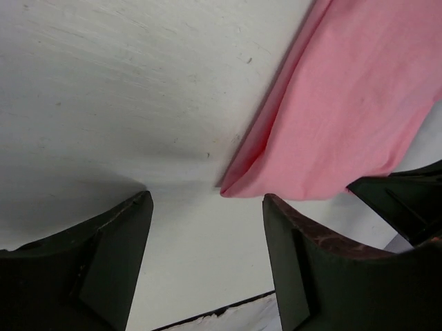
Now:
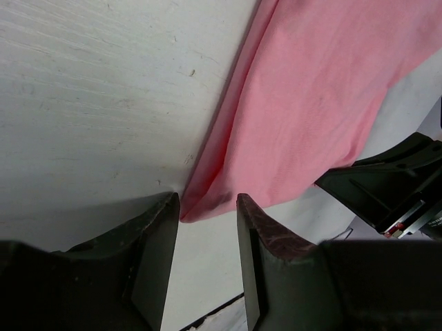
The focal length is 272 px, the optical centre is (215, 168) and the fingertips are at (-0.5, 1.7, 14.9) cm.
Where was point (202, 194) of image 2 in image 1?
[242, 173]
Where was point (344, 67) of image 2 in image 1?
[387, 71]
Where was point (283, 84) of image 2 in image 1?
[327, 79]
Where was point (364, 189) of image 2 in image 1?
[400, 200]
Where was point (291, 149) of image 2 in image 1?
[329, 146]
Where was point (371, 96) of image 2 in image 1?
[415, 107]
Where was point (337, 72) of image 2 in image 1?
[380, 75]
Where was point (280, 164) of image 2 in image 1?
[316, 159]
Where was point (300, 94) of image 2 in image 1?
[342, 92]
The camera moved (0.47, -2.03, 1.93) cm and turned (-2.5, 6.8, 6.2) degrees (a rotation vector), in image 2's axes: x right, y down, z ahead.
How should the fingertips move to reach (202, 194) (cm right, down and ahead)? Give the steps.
In image 1: (242, 173)
Lens distortion: small
Without the rotation = (242, 173) rotated by (2.5, -6.8, -6.2) degrees = (209, 160)
Shift in y = 160 − 194 = -34 px
Pixels from centre = 160 − 168 = -8 px
Depth = (focal length × move down − pixels from centre × move ahead) / shift = (272 × (-2.03) − (-8) × 1.93) / (-34) = (-552.16 − (-15.44)) / (-34) = -536.72 / (-34) = 15.8 cm
Right of the camera = (x − centre x) × depth / focal length = (202 − 215) × 15.8 / 272 = -0.8 cm
Down from the camera = (y − centre y) × depth / focal length = (194 − 168) × 15.8 / 272 = 1.5 cm
From the fingertips = (right, down, depth) − fingertips = (-0.8, 1.5, 15.8) − (-0.5, 1.7, 14.9) = (-0.3, -0.2, 0.9) cm
Would closing now pinch that exact spot? maybe
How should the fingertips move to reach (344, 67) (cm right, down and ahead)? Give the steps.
In image 1: (387, 71)
Lens distortion: small
Without the rotation = (387, 71) rotated by (2.5, -6.8, -6.2) degrees = (336, 48)
Shift in y = 48 − 67 = -19 px
Pixels from centre = 48 − 168 = -120 px
Depth = (focal length × move down − pixels from centre × move ahead) / shift = (272 × (-2.03) − (-120) × 1.93) / (-19) = (-552.16 − (-231.6)) / (-19) = -320.56 / (-19) = 16.9 cm
Right of the camera = (x − centre x) × depth / focal length = (344 − 215) × 16.9 / 272 = 8.0 cm
Down from the camera = (y − centre y) × depth / focal length = (67 − 168) × 16.9 / 272 = -6.3 cm
From the fingertips = (right, down, depth) − fingertips = (8.0, -6.3, 16.9) − (-0.5, 1.7, 14.9) = (8.5, -8.0, 2.0) cm
Would closing now pinch that exact spot? no
